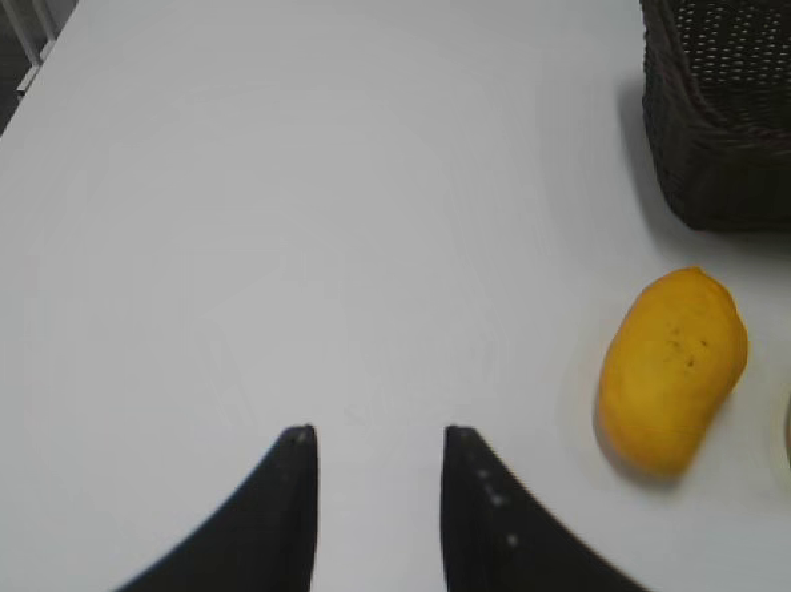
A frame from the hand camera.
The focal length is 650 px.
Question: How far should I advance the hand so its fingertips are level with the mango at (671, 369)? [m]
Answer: about 0.19 m

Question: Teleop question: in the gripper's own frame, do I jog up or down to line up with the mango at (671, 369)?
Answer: down

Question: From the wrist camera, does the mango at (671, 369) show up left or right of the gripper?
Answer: right

